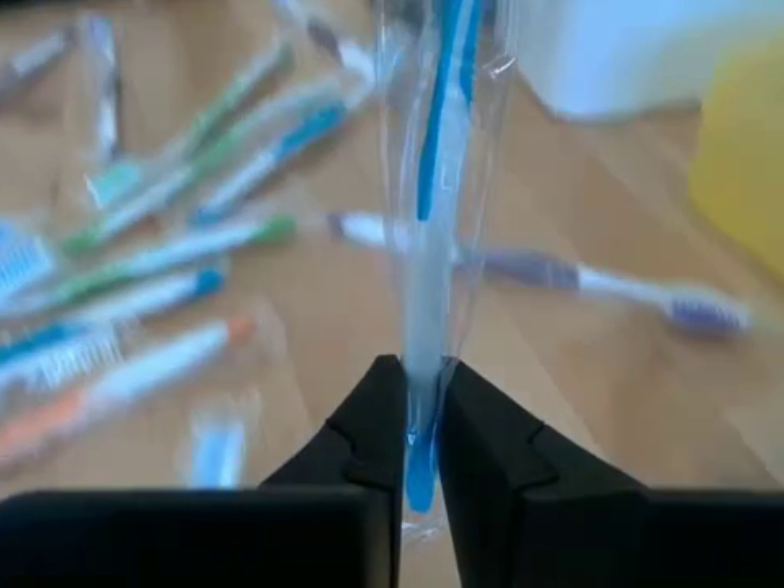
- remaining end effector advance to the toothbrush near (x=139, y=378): 0.088 meters
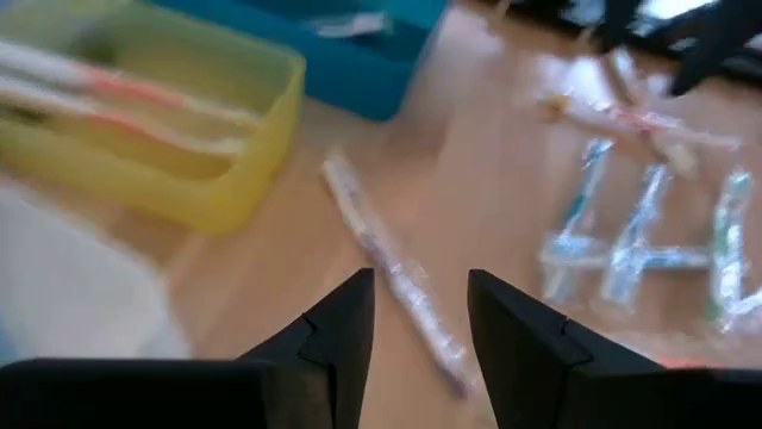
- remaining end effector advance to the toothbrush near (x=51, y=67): 0.155 meters
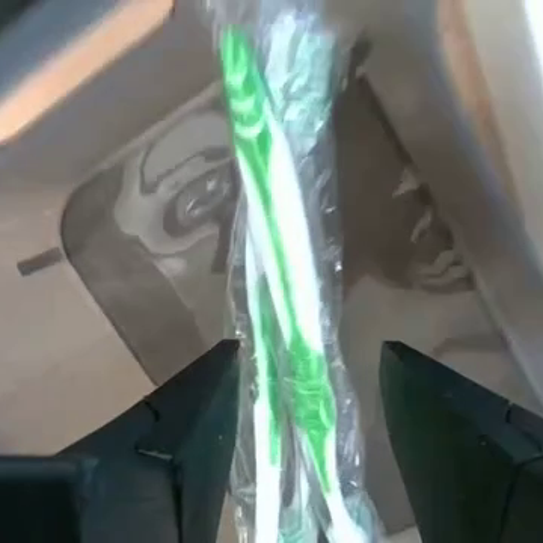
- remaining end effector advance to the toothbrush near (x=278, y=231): 0.021 meters
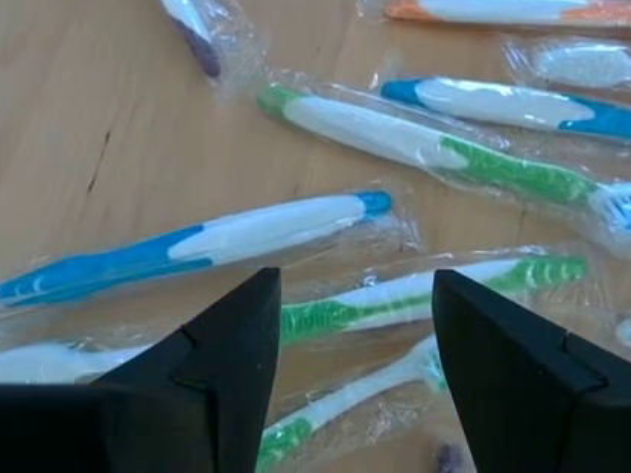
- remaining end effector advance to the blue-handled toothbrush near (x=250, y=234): 0.039 meters
